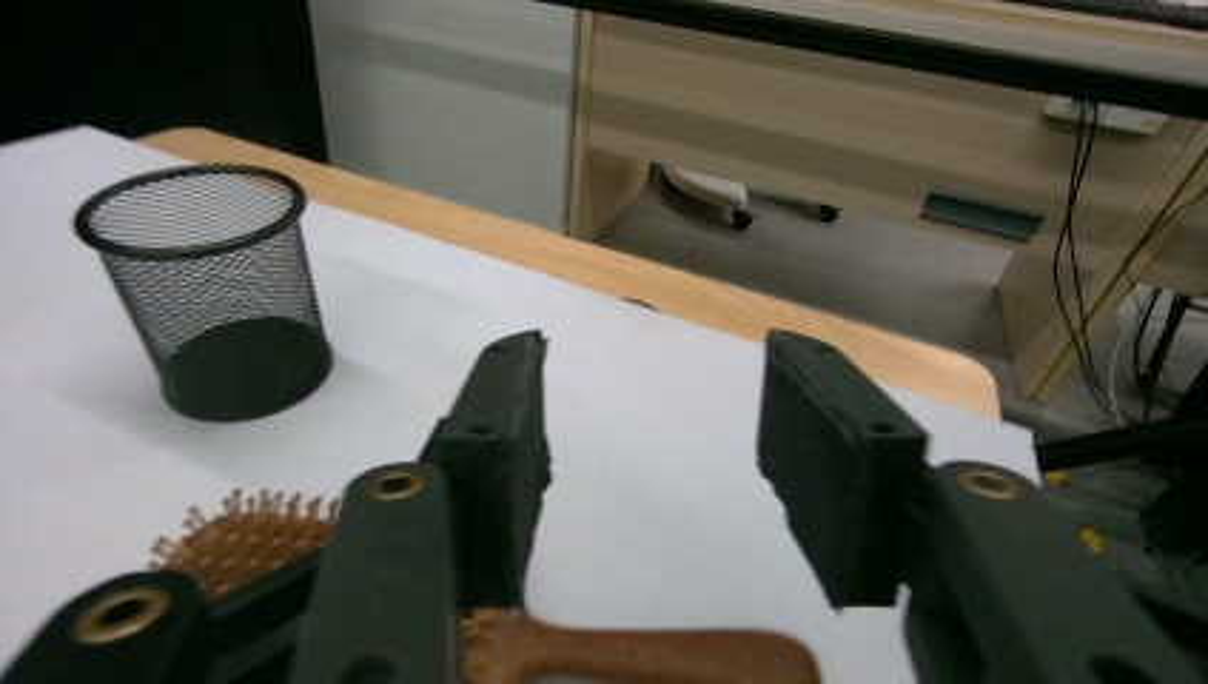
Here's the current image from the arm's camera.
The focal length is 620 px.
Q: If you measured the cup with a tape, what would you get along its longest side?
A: About 4.9 in, I think.
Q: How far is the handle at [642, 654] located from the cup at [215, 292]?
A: I'd say 9.0 in.
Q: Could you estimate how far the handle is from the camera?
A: It's about 8.6 in away.
